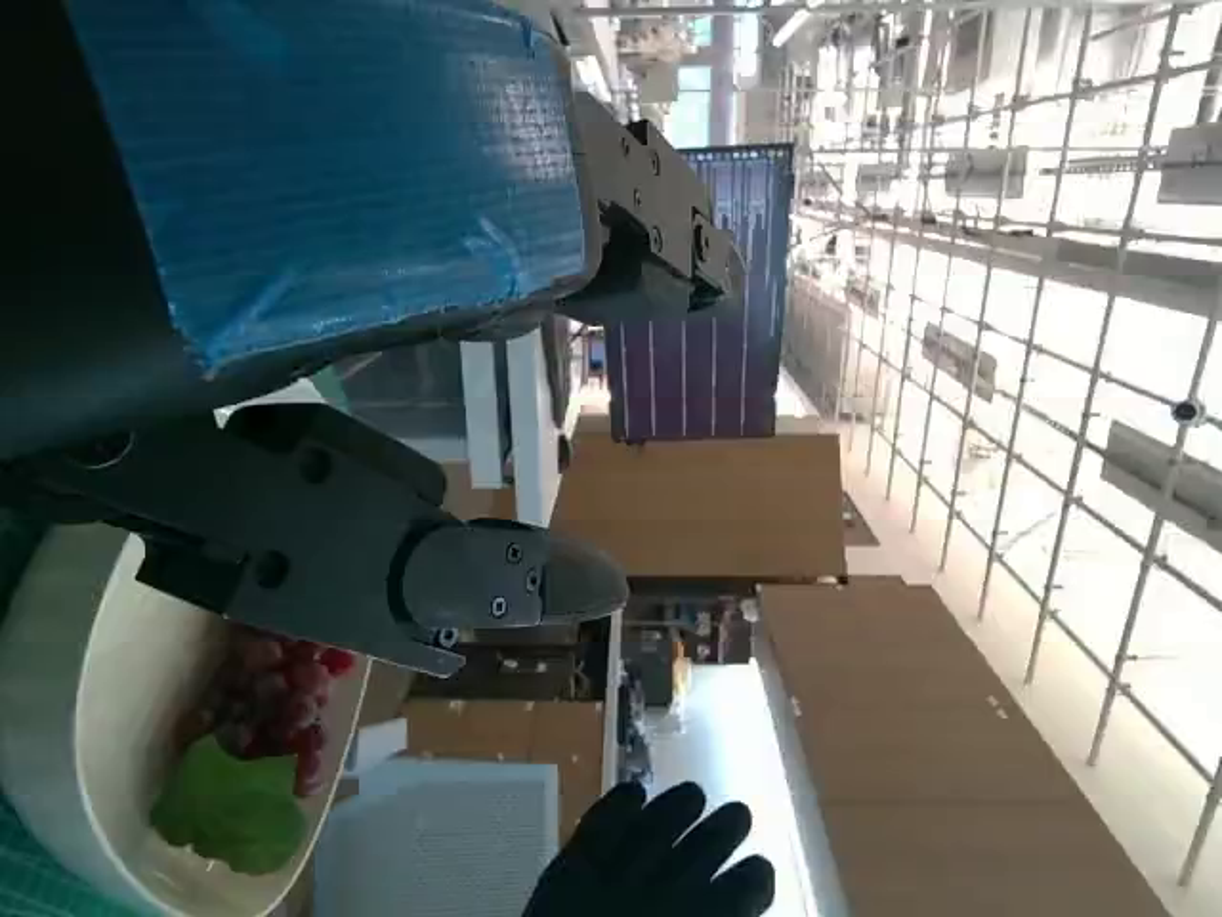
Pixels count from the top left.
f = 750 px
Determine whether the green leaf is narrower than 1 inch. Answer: no
